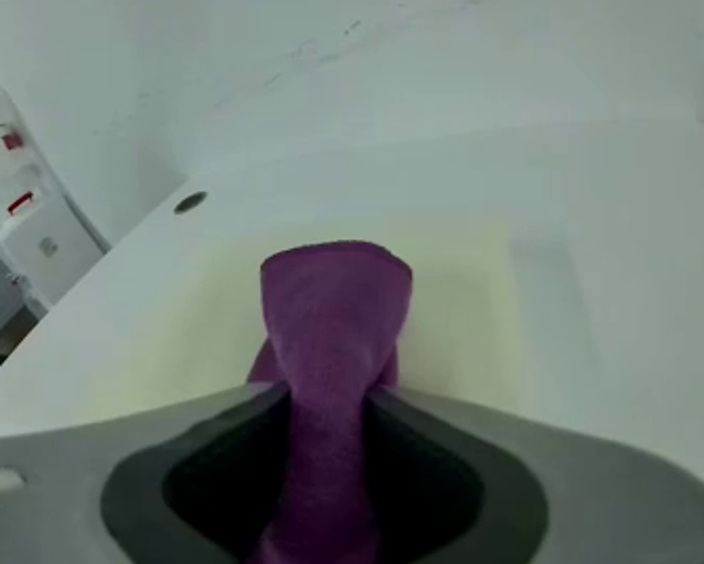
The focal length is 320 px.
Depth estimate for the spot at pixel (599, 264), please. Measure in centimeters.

21.1 cm

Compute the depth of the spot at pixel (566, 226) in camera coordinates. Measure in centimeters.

24.5 cm

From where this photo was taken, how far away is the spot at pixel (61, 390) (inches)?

10.3 in

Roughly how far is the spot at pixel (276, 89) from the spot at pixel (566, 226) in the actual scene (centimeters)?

43.2 cm

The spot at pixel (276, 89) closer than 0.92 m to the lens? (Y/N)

Y

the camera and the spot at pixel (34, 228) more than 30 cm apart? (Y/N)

Y

